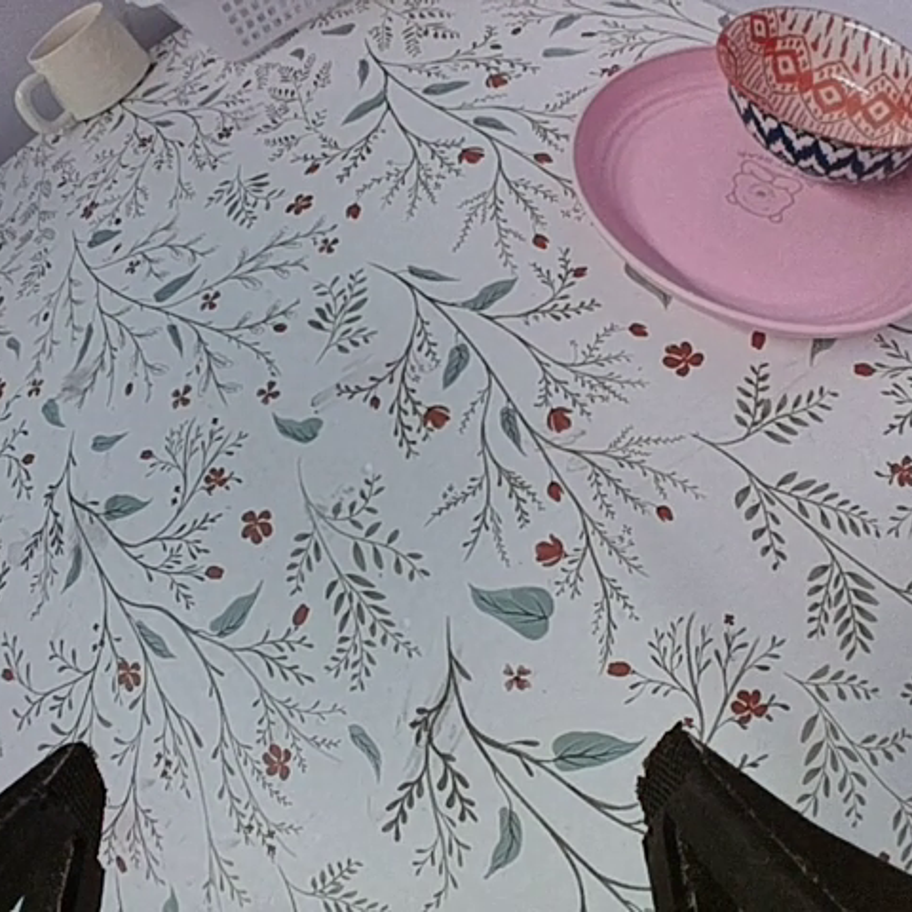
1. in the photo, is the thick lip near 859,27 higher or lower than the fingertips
higher
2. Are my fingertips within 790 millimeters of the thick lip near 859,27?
yes
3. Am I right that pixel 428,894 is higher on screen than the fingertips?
no
